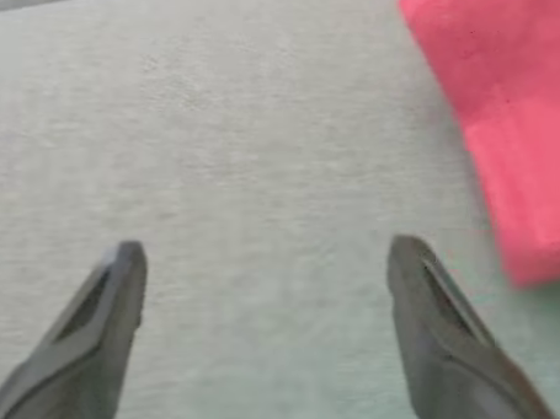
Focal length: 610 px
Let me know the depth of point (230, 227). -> 19.5cm.
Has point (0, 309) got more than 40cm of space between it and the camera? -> No.
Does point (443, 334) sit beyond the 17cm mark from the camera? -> No.
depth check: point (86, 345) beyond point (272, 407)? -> No.
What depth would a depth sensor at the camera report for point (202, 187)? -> 20.9cm.
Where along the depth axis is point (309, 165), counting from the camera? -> 21.1cm.
